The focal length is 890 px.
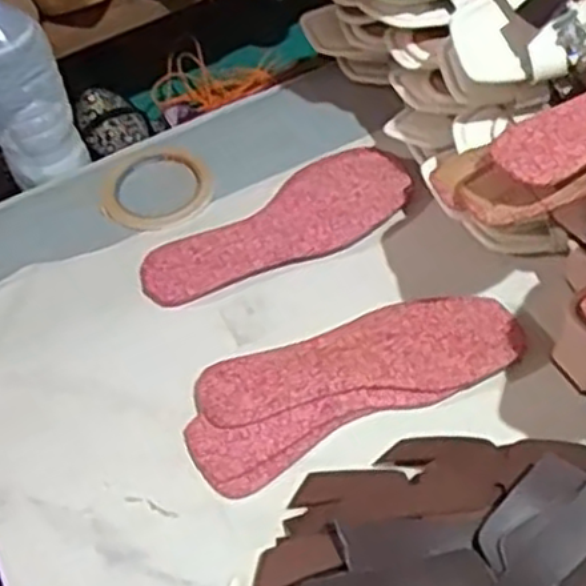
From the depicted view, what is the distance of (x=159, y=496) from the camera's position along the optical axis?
2.089 ft

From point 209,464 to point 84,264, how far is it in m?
0.237

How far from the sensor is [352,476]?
2.012 feet

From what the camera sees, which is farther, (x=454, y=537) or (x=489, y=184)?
(x=489, y=184)

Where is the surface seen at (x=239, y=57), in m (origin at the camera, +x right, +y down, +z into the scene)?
(-0.070, -0.309, 1.180)

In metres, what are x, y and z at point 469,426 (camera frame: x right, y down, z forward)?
(0.127, 0.097, 0.638)

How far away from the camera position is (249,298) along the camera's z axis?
0.740 metres

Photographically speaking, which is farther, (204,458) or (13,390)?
(13,390)

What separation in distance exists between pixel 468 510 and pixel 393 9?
41.3 centimetres

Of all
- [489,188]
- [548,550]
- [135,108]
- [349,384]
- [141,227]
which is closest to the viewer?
[548,550]

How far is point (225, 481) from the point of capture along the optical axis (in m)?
0.633

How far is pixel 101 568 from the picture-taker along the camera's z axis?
0.615 meters

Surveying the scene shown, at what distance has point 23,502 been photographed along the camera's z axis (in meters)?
0.646

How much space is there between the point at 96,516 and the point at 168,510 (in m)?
0.051

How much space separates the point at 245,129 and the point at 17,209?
0.753 feet

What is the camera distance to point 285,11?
1248mm

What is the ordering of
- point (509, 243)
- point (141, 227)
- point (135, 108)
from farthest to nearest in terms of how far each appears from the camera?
point (135, 108) → point (141, 227) → point (509, 243)

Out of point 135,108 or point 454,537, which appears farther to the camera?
point 135,108

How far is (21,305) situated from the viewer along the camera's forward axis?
764mm

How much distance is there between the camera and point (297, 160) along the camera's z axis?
85.1 cm

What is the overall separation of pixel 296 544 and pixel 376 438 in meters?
0.097

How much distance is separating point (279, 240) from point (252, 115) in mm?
202

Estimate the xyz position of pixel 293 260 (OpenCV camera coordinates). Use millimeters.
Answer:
(1, -27, 755)
